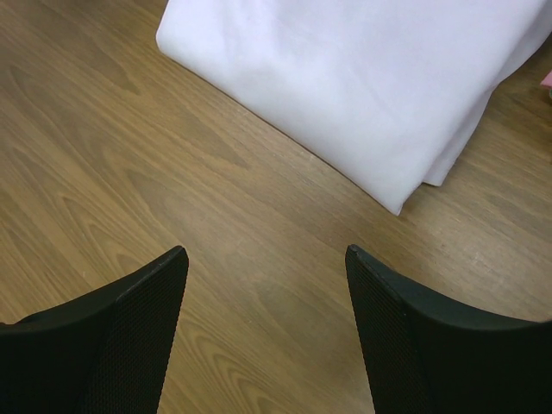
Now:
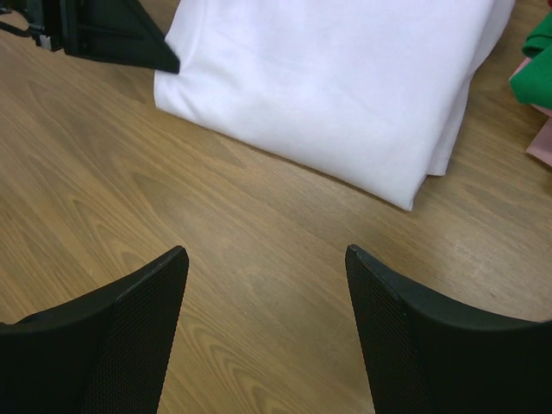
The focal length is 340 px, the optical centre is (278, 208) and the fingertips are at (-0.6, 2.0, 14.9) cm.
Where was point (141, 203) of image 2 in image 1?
[137, 202]
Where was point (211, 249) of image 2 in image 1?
[213, 254]
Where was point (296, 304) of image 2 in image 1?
[304, 314]
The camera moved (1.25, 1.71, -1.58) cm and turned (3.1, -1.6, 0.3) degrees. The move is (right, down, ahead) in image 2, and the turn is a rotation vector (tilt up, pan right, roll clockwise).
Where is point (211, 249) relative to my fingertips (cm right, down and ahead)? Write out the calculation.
Same point in image 1: (213, 254)
Lens distortion: small
Corrected for the turn = (213, 254) rotated by (-3.1, 1.6, -0.3) degrees = (223, 273)
Disparity in y = 273 - 249 = 24 px
Pixels from centre = 273 - 208 = 65 px
Depth = (focal length · move down - pixels from centre · move ahead) / disparity = (340 · 1.71 - 65 · (-1.58)) / 24 = (581.4 - (-102.7)) / 24 = 684.1 / 24 = 28.5 cm
Right of the camera = (x - centre x) · depth / focal length = (211 - 278) · 28.5 / 340 = -5.6 cm
Down from the camera = (y - centre y) · depth / focal length = (249 - 208) · 28.5 / 340 = 3.4 cm
From the fingertips = (right, down, depth) - fingertips = (-5.6, 3.4, 28.5) - (-0.6, 2.0, 14.9) = (-5.0, 1.4, 13.6) cm
Is that point where the fingertips would close? no
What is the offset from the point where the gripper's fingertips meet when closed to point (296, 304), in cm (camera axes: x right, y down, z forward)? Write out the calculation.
Same point in image 1: (304, 314)
Lens distortion: small
Corrected for the turn = (304, 314) rotated by (-3.1, 1.6, -0.3) degrees = (315, 335)
Disparity in y = 335 - 304 = 31 px
Pixels from centre = 335 - 208 = 127 px
Depth = (focal length · move down - pixels from centre · move ahead) / disparity = (340 · 1.71 - 127 · (-1.58)) / 31 = (581.4 - (-200.66)) / 31 = 782.06 / 31 = 25.2 cm
Right of the camera = (x - centre x) · depth / focal length = (296 - 278) · 25.2 / 340 = 1.3 cm
Down from the camera = (y - centre y) · depth / focal length = (304 - 208) · 25.2 / 340 = 7.1 cm
From the fingertips = (right, down, depth) - fingertips = (1.3, 7.1, 25.2) - (-0.6, 2.0, 14.9) = (1.9, 5.1, 10.3) cm
Is that point where the fingertips would close? no
